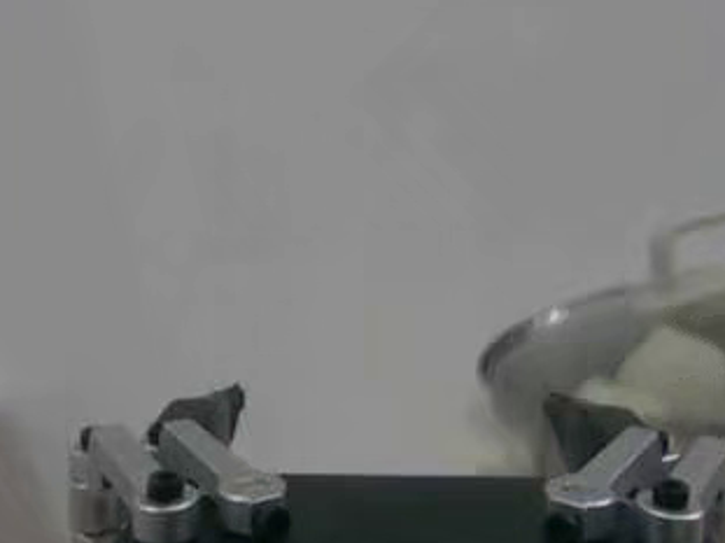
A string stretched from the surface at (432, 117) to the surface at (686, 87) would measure 24.4 centimeters.
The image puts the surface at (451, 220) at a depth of 74.5 centimeters.
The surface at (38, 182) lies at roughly 75.7 centimeters from the camera.
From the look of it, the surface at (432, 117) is 73.6 centimeters from the camera.
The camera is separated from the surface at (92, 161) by 75.3 centimeters.
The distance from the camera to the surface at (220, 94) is 74.3 centimeters.
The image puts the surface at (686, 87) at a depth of 71.7 centimeters.
